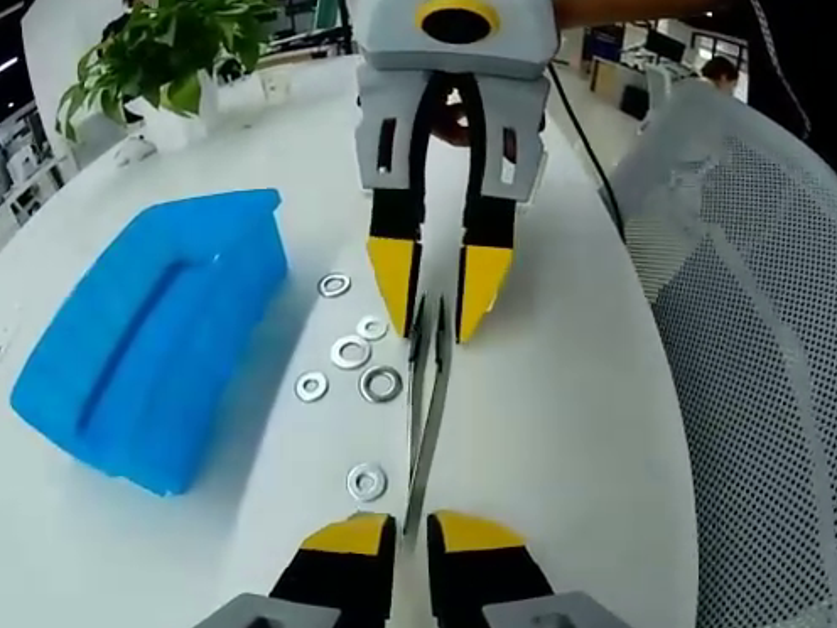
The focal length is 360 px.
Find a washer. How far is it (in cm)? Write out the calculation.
Location: (380, 372)
Edge pixels: (358, 384), (402, 384)
Apparent size = 402 - 358 = 44 px
Physical size ≈ 2.0 cm
Depth = focal length × physical size / apparent size = 360 × 2.0 / 44 = 16.4 cm
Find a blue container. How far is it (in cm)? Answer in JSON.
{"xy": [122, 384], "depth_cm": 16.0}
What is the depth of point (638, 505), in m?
0.12
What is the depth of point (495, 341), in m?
0.17
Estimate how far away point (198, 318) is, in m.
0.13
